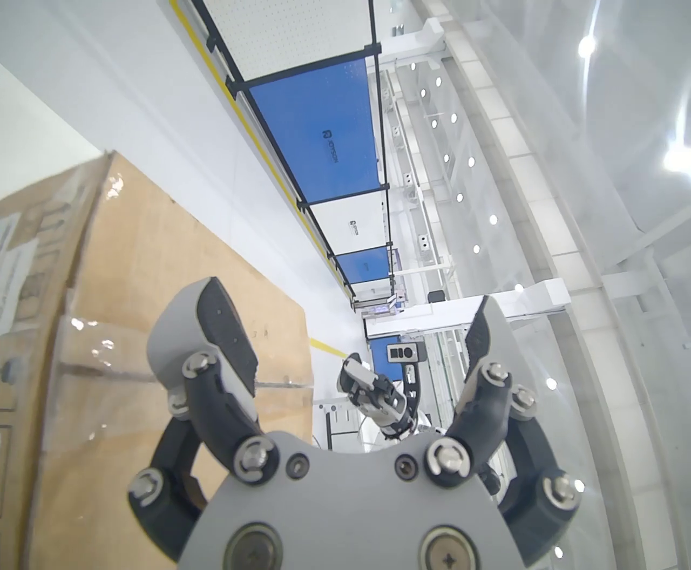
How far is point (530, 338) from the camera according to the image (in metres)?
8.43

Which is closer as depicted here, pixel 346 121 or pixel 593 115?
pixel 346 121

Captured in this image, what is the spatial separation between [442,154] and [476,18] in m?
5.11

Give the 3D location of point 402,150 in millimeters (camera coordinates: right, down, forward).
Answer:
(1705, -4590, 8757)

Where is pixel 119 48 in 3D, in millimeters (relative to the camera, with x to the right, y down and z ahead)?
(-974, -982, 955)

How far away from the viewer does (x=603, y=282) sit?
7125 millimetres

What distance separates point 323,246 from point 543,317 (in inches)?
315.74

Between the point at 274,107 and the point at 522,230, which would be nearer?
the point at 274,107

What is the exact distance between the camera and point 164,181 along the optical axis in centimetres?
116.5

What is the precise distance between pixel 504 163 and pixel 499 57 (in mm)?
3975

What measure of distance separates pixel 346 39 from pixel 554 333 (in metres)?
9.55

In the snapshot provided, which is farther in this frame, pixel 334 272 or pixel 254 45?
pixel 334 272

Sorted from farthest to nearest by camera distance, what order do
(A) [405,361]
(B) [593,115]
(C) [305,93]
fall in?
(B) [593,115], (C) [305,93], (A) [405,361]

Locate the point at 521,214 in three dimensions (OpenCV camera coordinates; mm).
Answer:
(5549, -2338, 8363)

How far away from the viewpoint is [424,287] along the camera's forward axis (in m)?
8.70

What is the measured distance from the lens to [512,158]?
27.261 feet

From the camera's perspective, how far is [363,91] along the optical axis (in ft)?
6.88

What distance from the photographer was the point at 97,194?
0.12 m

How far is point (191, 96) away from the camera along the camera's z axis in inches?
56.86

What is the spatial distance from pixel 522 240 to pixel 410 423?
32.760 ft

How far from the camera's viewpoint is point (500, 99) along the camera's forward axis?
28.615 ft

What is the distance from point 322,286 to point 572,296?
747.5 cm

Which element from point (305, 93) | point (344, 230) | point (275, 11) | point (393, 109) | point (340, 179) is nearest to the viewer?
point (275, 11)
